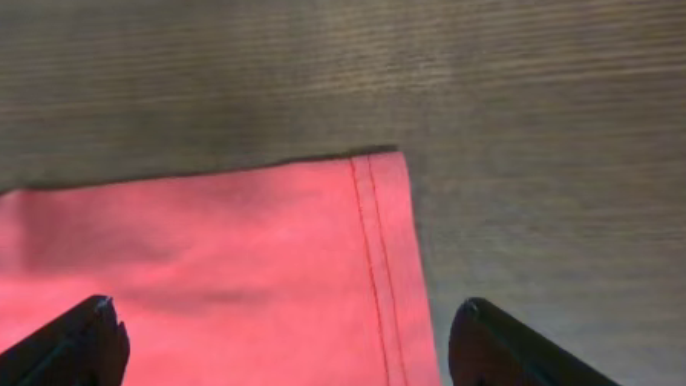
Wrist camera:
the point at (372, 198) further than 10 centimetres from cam Yes
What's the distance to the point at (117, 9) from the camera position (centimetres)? 18.2 centimetres
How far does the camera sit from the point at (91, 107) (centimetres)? 17.9 centimetres
